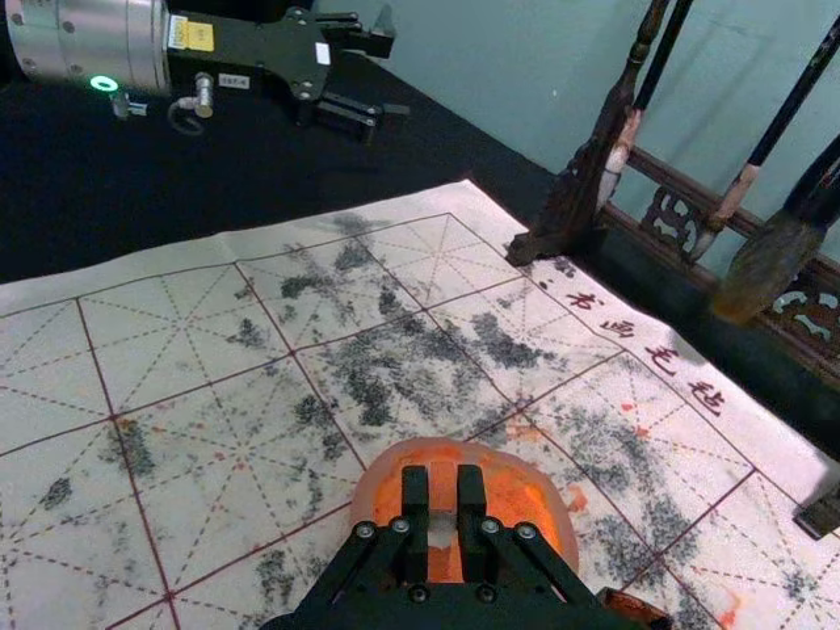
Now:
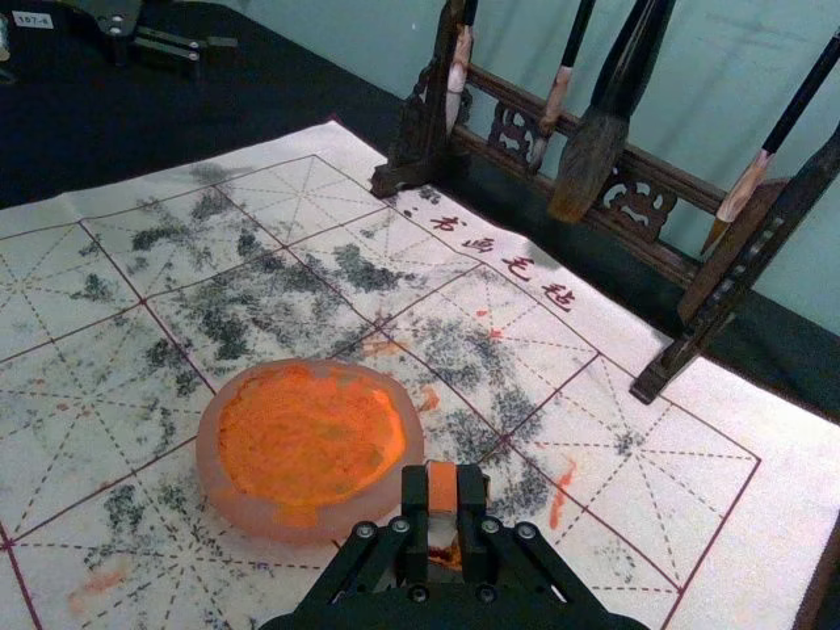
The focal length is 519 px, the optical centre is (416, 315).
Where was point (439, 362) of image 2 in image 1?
[585, 458]
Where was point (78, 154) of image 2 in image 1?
[233, 194]
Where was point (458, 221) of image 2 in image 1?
[595, 299]
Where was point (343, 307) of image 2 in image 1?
[483, 382]
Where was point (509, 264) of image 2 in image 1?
[653, 354]
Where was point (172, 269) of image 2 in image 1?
[318, 321]
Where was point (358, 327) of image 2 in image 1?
[500, 406]
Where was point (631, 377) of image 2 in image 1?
[794, 503]
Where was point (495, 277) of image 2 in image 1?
[639, 367]
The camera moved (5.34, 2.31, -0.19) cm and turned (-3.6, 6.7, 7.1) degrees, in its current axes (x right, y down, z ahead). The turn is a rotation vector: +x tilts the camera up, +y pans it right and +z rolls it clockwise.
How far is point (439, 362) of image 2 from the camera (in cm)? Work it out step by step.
In image 1: (585, 458)
Lens distortion: small
Without the rotation = (585, 458) rotated by (3.6, -6.7, -7.1) degrees = (532, 402)
Disparity in x = 532 - 439 = 93 px
Pixels from centre = 532 - 416 = 116 px
Depth = (focal length · move right - pixels from centre · move ahead) / disparity = (519 · 5.34 - 116 · (-0.19)) / 93 = (2771.46 - (-22.04)) / 93 = 2793.5 / 93 = 30.0 cm
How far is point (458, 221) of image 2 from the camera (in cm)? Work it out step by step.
In image 1: (595, 299)
Lens distortion: small
Without the rotation = (595, 299) rotated by (3.6, -6.7, -7.1) degrees = (525, 250)
Disparity in x = 525 - 458 = 67 px
Pixels from centre = 525 - 416 = 109 px
Depth = (focal length · move right - pixels from centre · move ahead) / disparity = (519 · 5.34 - 109 · (-0.19)) / 67 = (2771.46 - (-20.71)) / 67 = 2792.17 / 67 = 41.7 cm
